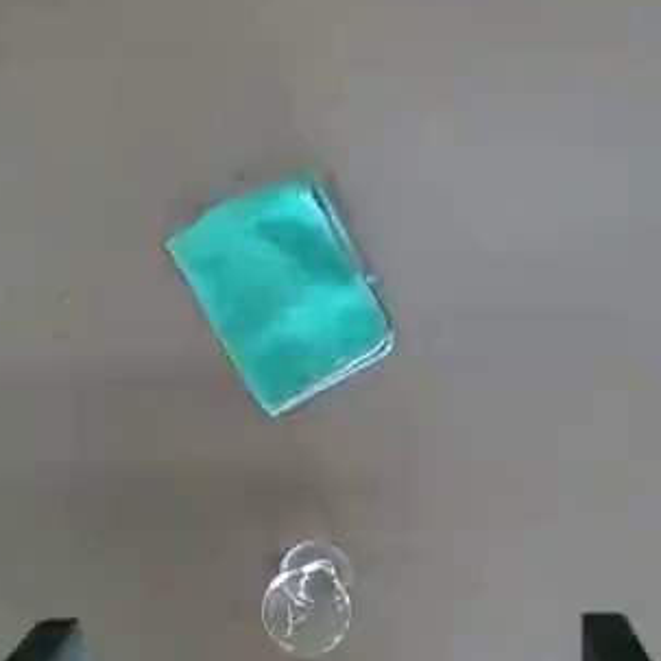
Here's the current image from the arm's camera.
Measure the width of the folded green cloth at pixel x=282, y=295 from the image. 0.116 meters
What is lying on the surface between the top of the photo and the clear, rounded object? A teal, folded-looking rectangular item.
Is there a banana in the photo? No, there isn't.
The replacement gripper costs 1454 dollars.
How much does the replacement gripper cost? The replacement gripper costs 1454 dollars.
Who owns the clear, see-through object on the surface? Can't tell from the photo.
